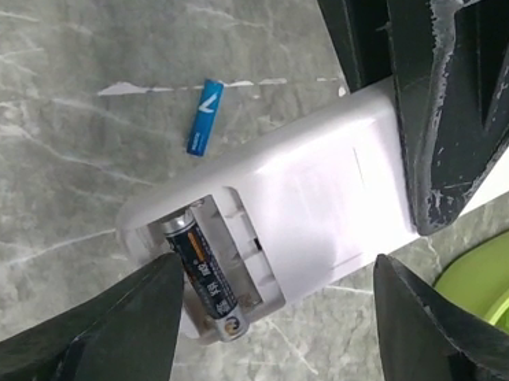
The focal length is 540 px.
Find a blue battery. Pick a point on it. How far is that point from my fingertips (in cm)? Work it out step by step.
Where the fingertips would meet: pixel (274, 268), depth ≈ 14.9 cm
Blue battery: pixel (211, 93), depth ≈ 29.5 cm
Ahead = object depth - fingertip depth = 29.5 - 14.9 = 14.6 cm
Right of the fingertips ≈ -4.0 cm
Down from the fingertips ≈ -7.7 cm
Total distance = sqrt(ahead^2 + right^2 + down^2) = sqrt(14.6^2 + (-4.0)^2 + (-7.7)^2) = 17.0 cm
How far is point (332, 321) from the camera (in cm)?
44.3
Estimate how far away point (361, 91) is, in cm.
15.3
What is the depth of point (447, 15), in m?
0.111
